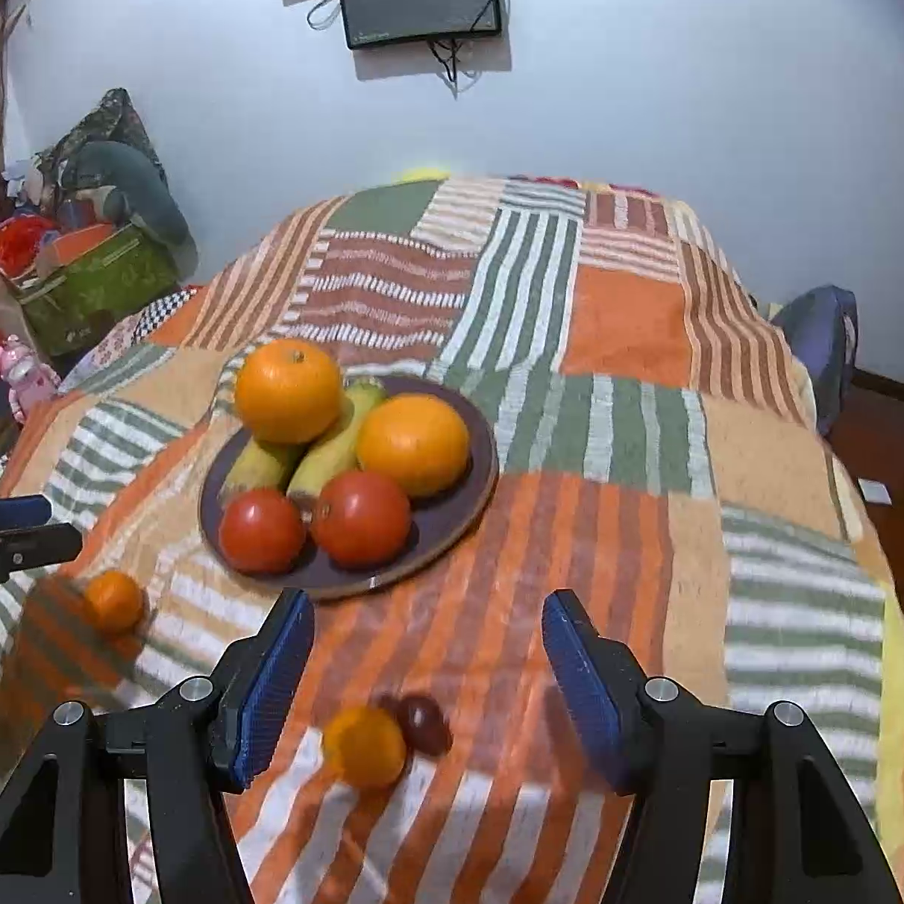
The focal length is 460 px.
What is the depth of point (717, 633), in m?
0.19
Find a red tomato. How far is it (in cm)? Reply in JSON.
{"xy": [362, 509], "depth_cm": 21.7}
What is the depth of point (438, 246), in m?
0.47
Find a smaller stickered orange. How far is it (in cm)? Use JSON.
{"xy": [113, 597], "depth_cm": 21.4}
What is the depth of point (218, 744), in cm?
6.2
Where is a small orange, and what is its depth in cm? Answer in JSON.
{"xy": [287, 388], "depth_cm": 24.4}
